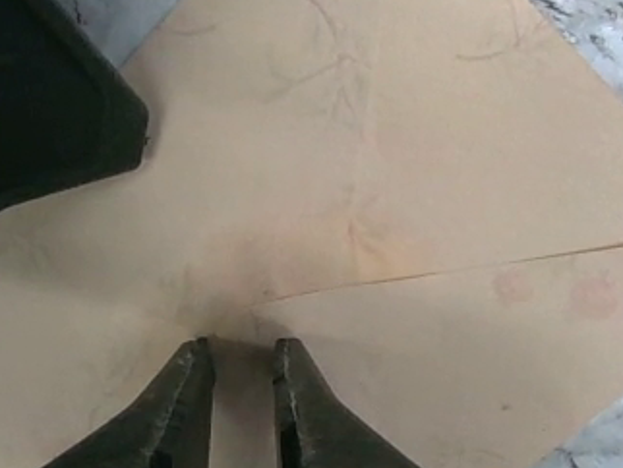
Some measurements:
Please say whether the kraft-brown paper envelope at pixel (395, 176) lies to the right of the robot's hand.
yes
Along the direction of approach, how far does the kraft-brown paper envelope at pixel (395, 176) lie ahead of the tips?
2.1 cm
